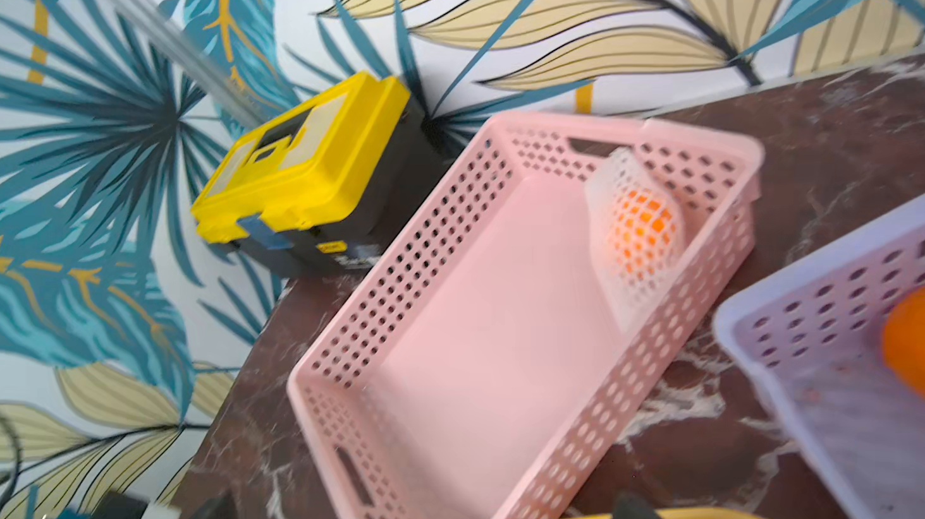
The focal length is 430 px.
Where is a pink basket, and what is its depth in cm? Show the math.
Pixel: (470, 384)
Edges: (389, 247), (623, 427)
Span in the image = sqrt((623 - 389)**2 + (427 - 247)**2) = 295 px
Real span ~ 25.5 cm
Depth = focal length * real span / span in the image = 430 * 25.5 / 295 = 37.2 cm
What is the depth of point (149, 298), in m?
0.643
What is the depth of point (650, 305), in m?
0.245
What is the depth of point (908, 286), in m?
0.217
